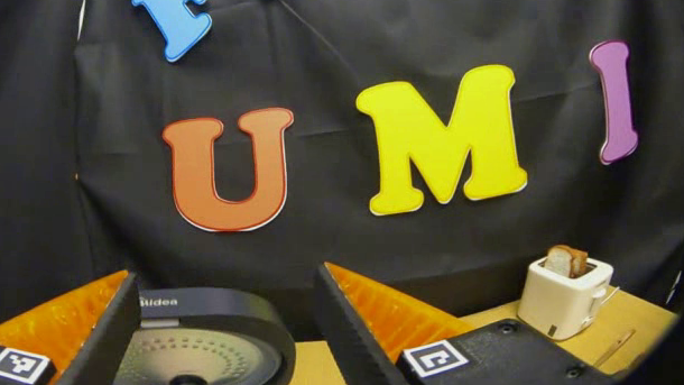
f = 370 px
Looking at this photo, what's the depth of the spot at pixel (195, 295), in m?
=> 0.246 meters or so.
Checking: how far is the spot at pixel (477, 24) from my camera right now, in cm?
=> Roughly 63.2 centimeters.
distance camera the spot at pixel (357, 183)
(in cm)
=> Close to 73.6 centimeters.
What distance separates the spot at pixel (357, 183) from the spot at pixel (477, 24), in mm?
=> That's roughly 450 millimeters.
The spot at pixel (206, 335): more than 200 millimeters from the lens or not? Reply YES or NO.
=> YES
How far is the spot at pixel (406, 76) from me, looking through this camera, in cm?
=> The spot at pixel (406, 76) sits about 67.3 centimeters away.
